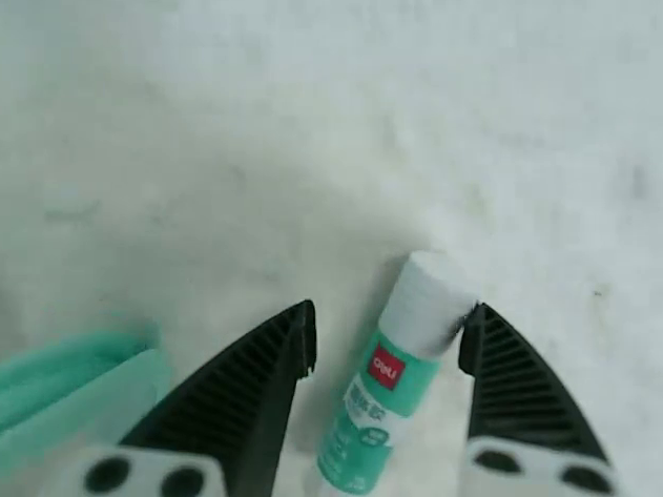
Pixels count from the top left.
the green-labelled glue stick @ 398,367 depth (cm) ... 13.5
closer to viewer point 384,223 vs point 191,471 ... point 191,471
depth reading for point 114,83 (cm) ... 13.5
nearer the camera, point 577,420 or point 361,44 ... point 577,420
